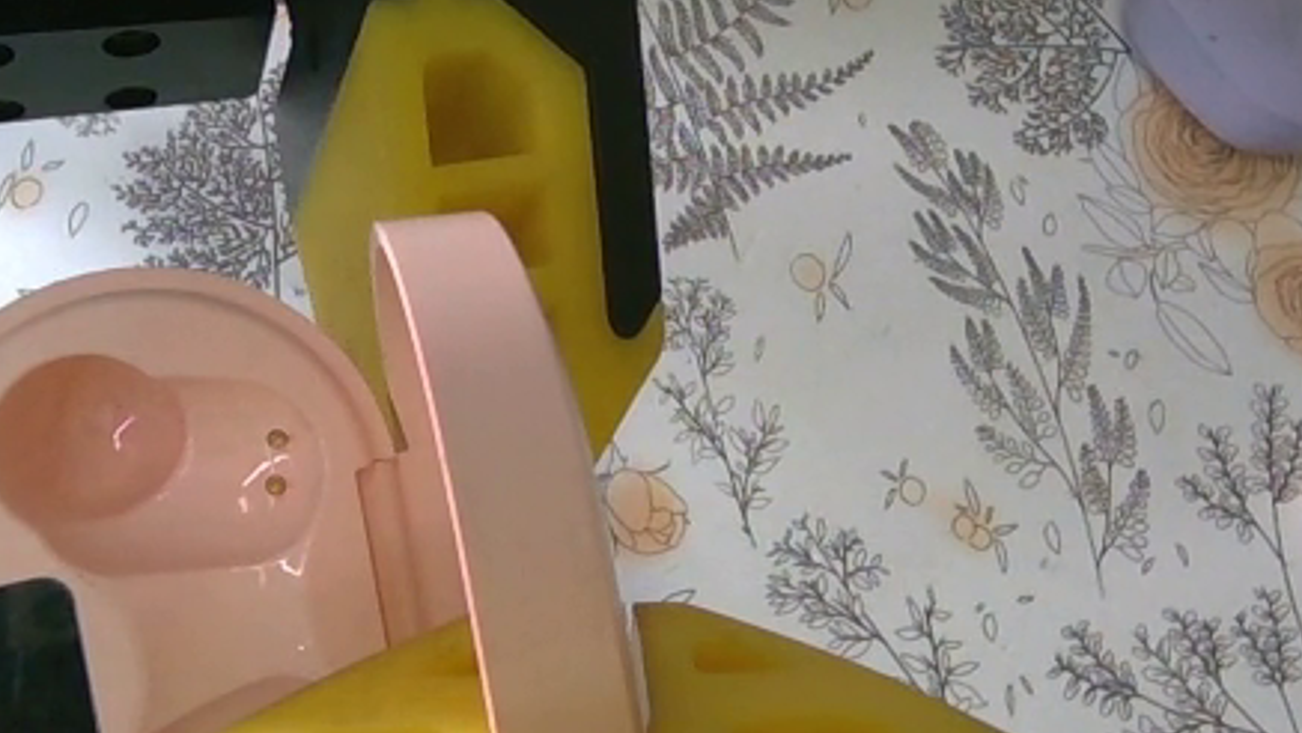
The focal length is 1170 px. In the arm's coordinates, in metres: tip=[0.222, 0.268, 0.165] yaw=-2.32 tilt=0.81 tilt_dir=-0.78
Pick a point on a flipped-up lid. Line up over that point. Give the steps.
Flipped-up lid: pixel (505, 487)
Spot straight below the gripper: (589, 662)
Gap right in the picture ≈ -0.007 m
Gap up in the picture ≈ 0.009 m
Picture right, in the arm's axes = (cos(yaw), sin(yaw)) = (cos(-2.32), sin(-2.32)) = (-0.681, -0.732)
Picture up, in the arm's axes = (-sin(yaw), cos(yaw)) = (0.732, -0.681)
Move = gap right · picture right + gap up · picture up = -0.007 · (-0.681, -0.732) + 0.009 · (0.732, -0.681) = (0.011, -0.001) m
Goal = tip + move = (0.222, 0.268) + (0.011, -0.001) = (0.233, 0.267) m
Distance to move = √(0.011² + (-0.001)²) = 0.011 m
Lined up before moving (within 0.02 m)? 0.011 < 0.02, so yes
